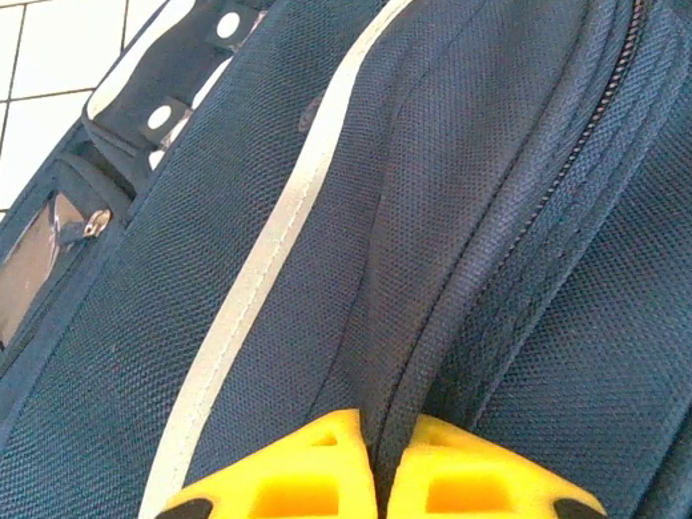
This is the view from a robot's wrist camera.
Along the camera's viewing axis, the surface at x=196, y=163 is 160 mm out.
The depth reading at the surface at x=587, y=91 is 86 mm.
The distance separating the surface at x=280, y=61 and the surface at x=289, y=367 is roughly 95 mm.
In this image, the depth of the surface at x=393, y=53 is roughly 120 mm.
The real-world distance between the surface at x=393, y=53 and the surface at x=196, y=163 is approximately 71 mm.
